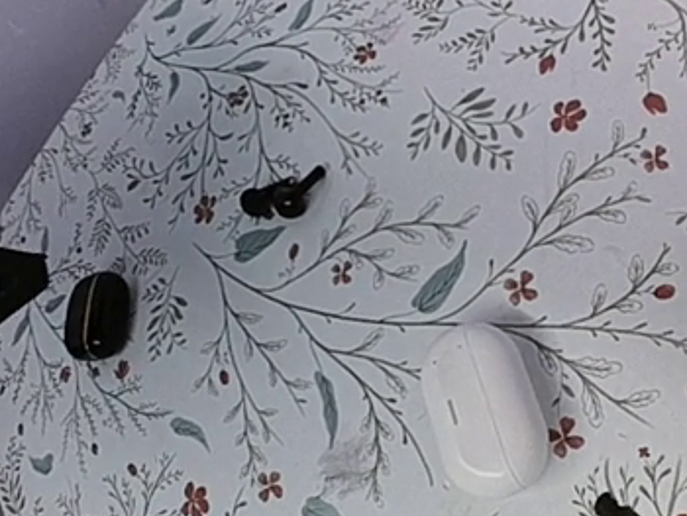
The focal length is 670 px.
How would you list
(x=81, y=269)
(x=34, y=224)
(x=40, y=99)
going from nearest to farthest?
(x=81, y=269) → (x=34, y=224) → (x=40, y=99)

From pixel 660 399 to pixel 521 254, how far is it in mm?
83

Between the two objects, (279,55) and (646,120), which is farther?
(279,55)

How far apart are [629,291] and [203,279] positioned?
221 millimetres

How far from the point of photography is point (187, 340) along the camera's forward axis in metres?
0.348

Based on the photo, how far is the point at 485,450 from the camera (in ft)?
0.726

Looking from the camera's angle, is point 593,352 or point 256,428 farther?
point 256,428

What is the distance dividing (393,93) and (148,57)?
0.239m

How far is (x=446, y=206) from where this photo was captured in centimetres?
29.2

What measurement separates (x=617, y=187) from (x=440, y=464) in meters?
0.130

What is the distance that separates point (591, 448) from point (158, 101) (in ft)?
1.187

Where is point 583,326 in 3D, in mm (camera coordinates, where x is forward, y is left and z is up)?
(241, -90, -27)

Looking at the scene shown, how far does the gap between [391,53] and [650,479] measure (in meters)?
0.245

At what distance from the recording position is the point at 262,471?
29.4cm

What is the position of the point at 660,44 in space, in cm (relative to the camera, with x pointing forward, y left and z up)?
(26.1, -14.0, 9.2)

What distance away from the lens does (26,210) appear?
0.499 meters

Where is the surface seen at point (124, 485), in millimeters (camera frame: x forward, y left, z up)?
(335, 117, -124)

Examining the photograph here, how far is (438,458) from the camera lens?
0.254 meters

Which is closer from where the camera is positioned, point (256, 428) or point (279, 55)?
point (256, 428)

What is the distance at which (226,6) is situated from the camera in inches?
17.73

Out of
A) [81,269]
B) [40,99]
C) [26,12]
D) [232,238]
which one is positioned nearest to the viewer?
[232,238]

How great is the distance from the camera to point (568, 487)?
0.730 feet

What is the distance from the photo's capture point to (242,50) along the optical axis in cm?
41.7
